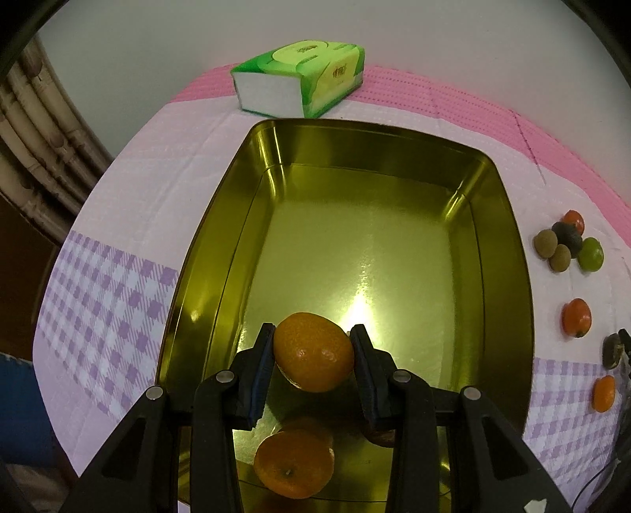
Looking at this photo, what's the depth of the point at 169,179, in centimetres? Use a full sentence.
The point at 169,179 sits 19.8 cm from the camera.
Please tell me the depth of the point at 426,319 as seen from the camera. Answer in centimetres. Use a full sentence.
The estimated depth of the point at 426,319 from the camera is 13.6 cm.
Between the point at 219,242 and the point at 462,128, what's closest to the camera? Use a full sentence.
Of the point at 219,242 and the point at 462,128, the lower depth value goes to the point at 219,242.
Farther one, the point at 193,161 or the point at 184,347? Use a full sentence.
In terms of distance to the camera, between the point at 193,161 and the point at 184,347 the larger belongs to the point at 193,161.
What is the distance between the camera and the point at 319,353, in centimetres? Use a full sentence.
The point at 319,353 appears at a camera distance of 9.6 cm.
